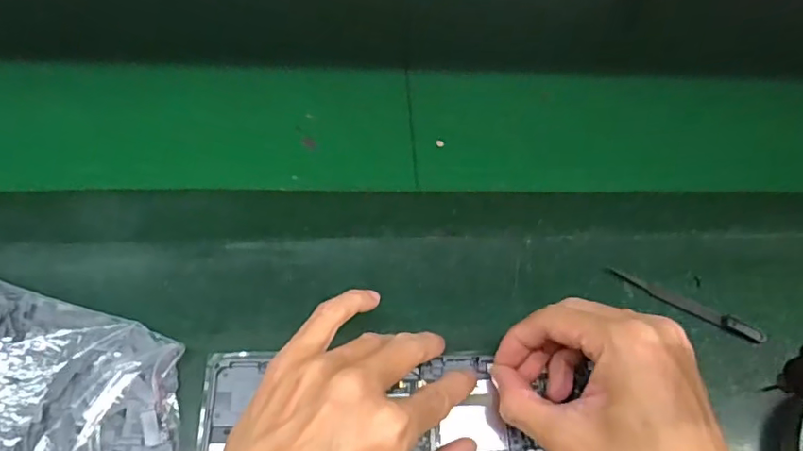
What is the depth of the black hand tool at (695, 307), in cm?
38.8
